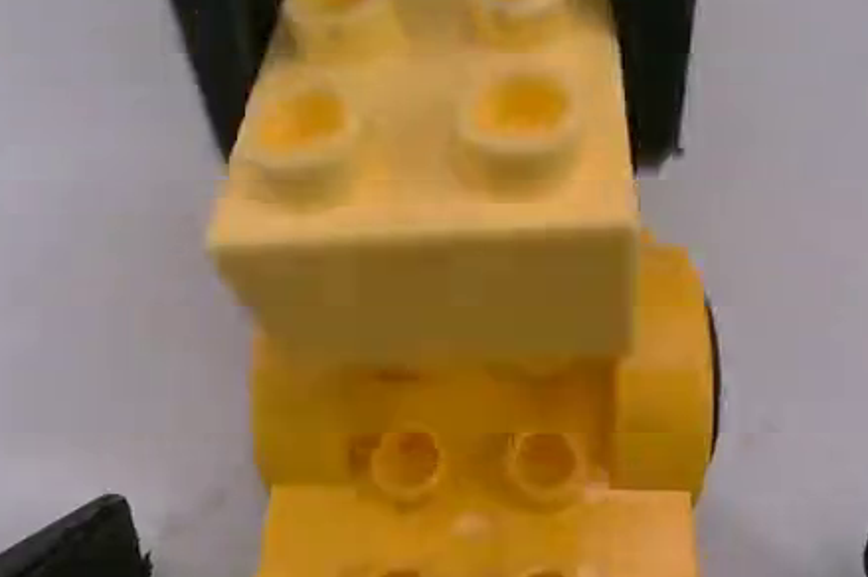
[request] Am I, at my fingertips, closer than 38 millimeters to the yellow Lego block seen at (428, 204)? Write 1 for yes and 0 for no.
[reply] 0
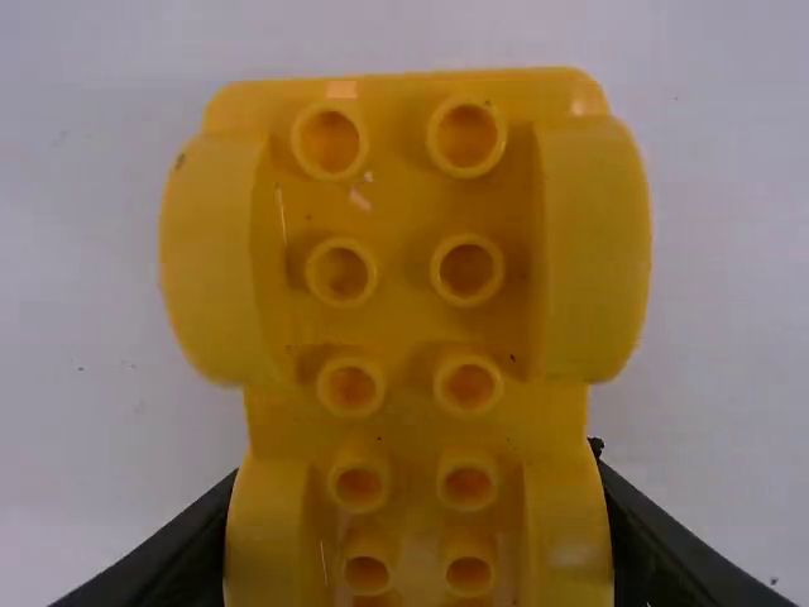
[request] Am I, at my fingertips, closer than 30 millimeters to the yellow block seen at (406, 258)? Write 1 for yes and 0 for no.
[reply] 0
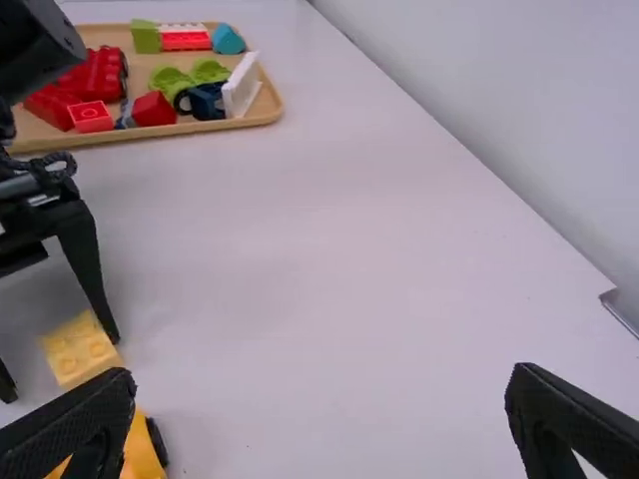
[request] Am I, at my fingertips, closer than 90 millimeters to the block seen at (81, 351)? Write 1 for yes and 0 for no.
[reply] 0
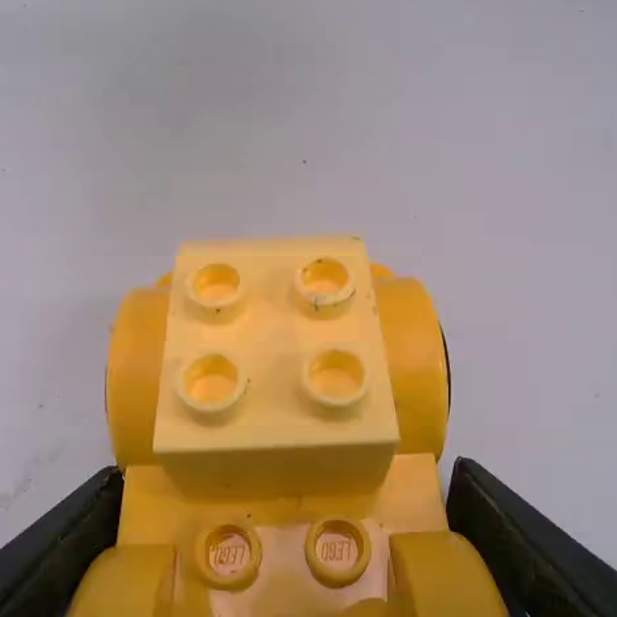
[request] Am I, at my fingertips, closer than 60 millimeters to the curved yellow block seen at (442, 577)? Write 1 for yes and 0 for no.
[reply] 1
